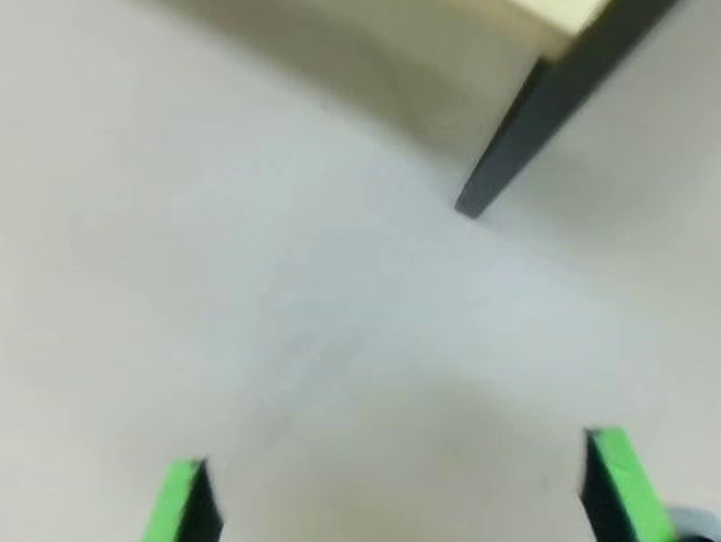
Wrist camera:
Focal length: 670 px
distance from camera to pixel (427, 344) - 29.0 cm.
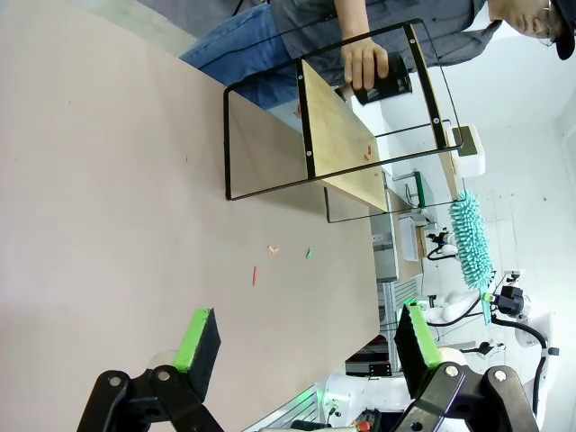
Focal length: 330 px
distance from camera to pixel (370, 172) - 69.1 cm.
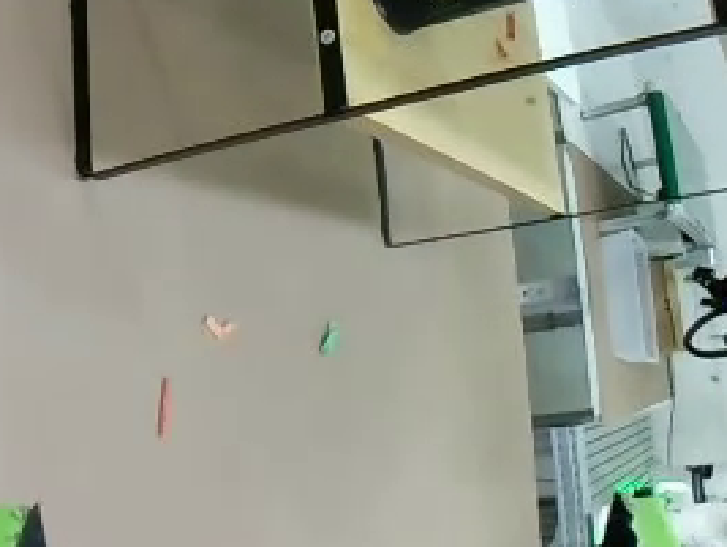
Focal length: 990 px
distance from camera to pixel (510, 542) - 106.4 cm.
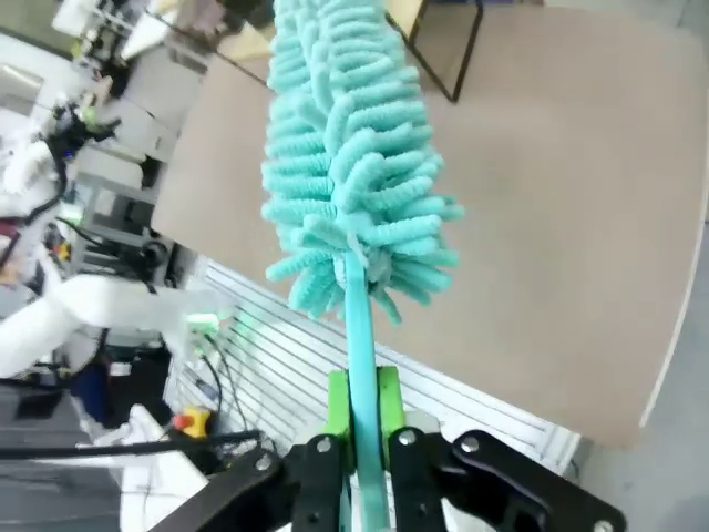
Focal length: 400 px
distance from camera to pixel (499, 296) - 49.3 cm.
